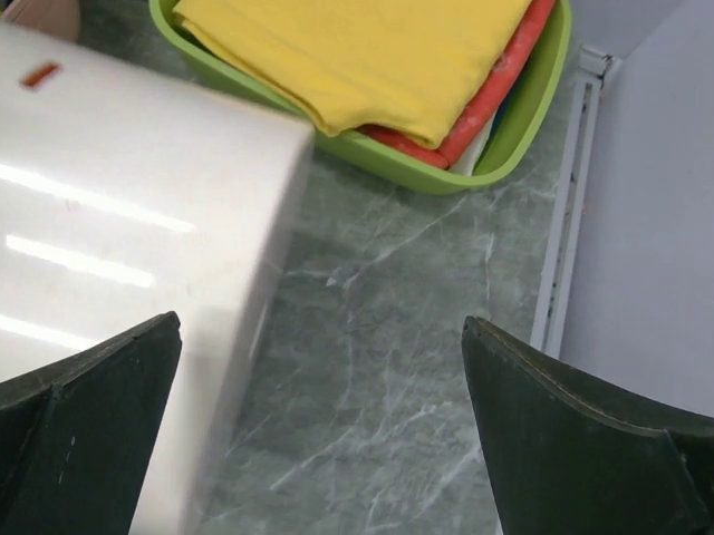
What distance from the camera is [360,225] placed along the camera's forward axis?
18.07 inches

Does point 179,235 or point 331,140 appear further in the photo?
point 331,140

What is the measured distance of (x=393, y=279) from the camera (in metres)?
0.451

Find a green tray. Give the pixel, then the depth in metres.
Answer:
[413, 178], 0.423 metres

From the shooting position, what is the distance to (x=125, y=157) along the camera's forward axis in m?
0.162

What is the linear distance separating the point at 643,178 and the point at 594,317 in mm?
142

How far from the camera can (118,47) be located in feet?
1.517

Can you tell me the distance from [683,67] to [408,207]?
29.7cm

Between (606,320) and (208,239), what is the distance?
414 mm

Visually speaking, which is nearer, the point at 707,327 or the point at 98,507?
the point at 98,507

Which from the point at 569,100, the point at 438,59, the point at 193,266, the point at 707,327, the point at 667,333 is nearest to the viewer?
the point at 193,266

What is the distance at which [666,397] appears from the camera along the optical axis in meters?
0.362

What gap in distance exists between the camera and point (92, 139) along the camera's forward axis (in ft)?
0.531

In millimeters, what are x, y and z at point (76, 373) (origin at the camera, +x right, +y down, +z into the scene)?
(-55, 21, 92)

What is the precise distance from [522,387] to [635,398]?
0.021 metres

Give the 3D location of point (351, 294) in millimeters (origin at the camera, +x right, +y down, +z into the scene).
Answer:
(-5, 25, 439)

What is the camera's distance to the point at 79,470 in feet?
0.296

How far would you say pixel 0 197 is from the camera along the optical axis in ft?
0.498
